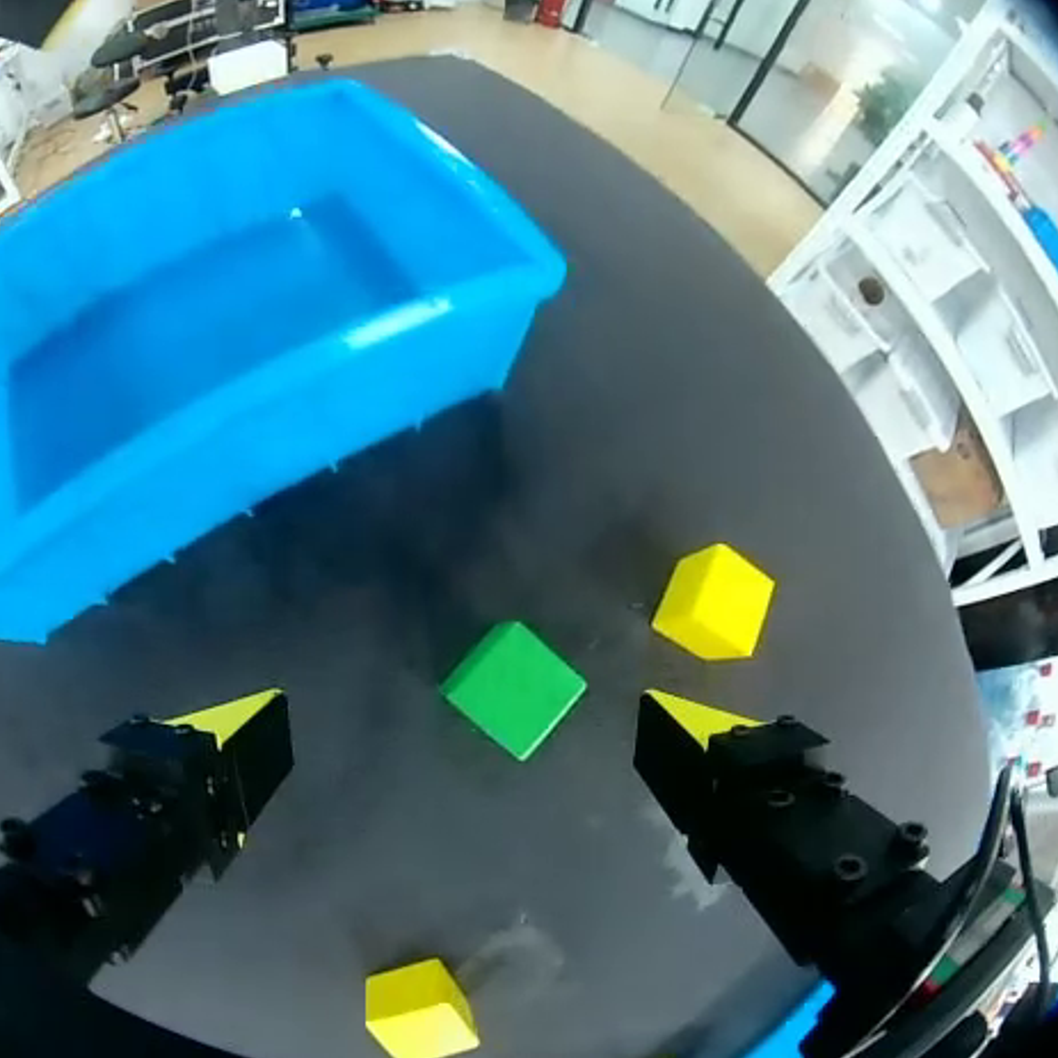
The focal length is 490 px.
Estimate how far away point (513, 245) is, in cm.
12.3
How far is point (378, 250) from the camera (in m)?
0.193
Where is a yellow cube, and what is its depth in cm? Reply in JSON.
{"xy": [718, 597], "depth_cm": 14.7}
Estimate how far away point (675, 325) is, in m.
0.207
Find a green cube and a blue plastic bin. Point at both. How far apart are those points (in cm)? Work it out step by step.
Green cube: at (515, 684), depth ≈ 13.0 cm
Blue plastic bin: at (286, 277), depth ≈ 18.6 cm
Offset across the image ≈ 18.7 cm
Depth offset = 18.6 - 13.0 = 5.6 cm
Total distance = √(offset across the image² + depth offset²) = √(18.7² + 5.6²) = 19.5 cm
